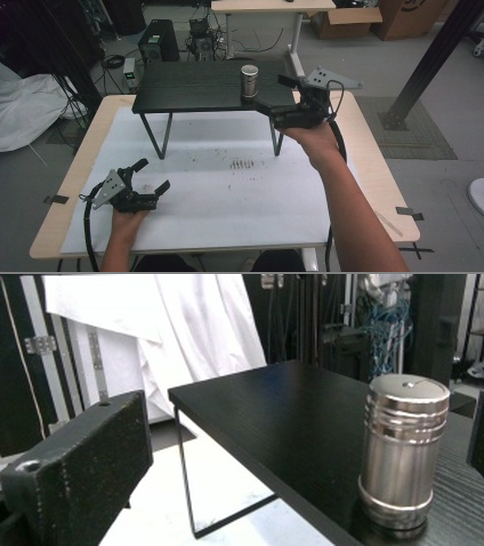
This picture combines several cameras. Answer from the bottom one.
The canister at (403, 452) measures 4 cm across.
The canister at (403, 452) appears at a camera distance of 16 cm.
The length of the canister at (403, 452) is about 9 cm.
